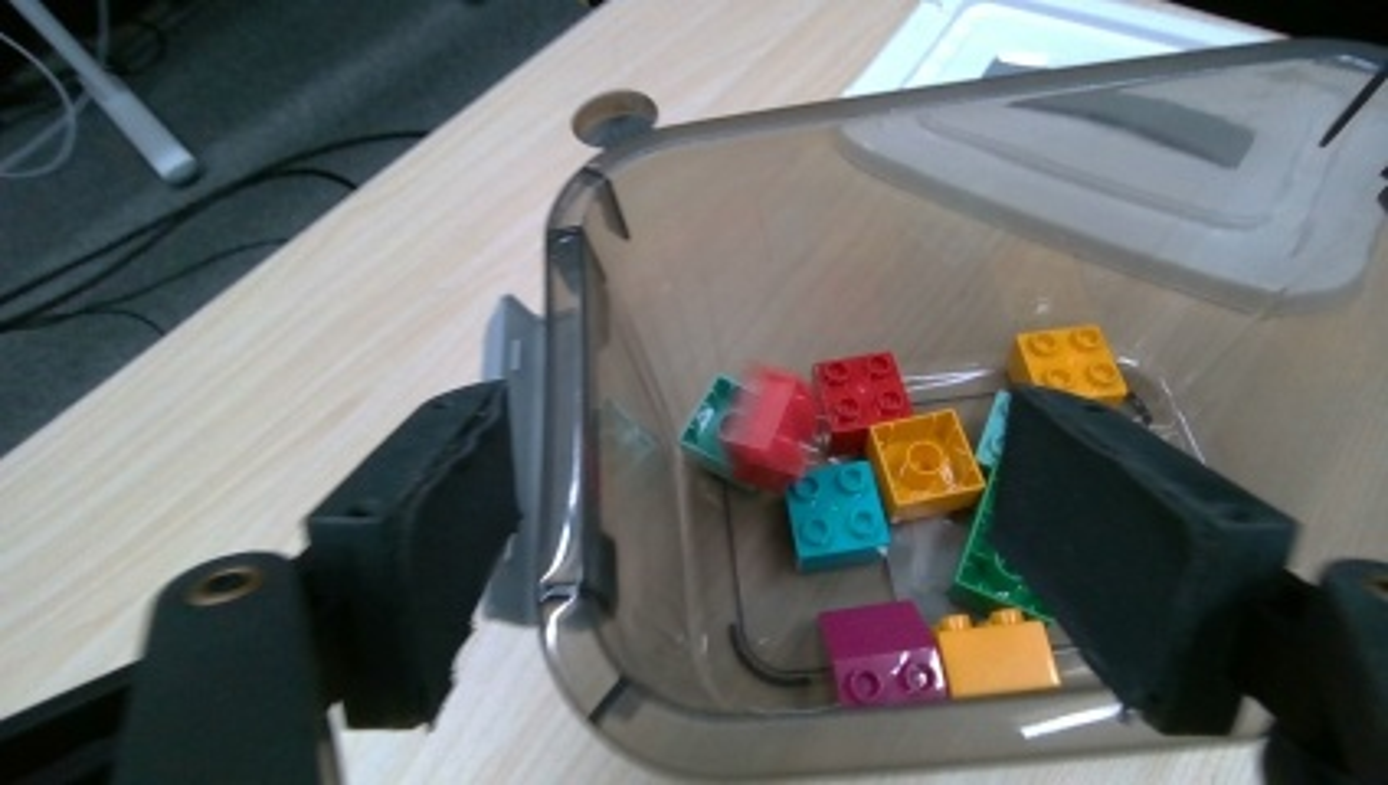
Prompt: Would the gripper, opening to 6.1 centimetres, be wide enough for the teal block at (839,531)? True or false?
Response: True

Prompt: To bring the teal block at (839,531) over to the orange block at (1000,662), does the robot need to move it down or up in the image?
Response: down

Prompt: Keeping the camera still, which direction would the orange block at (1000,662) have to move to be centred left-to-right in the image? Answer left or right.
Response: left

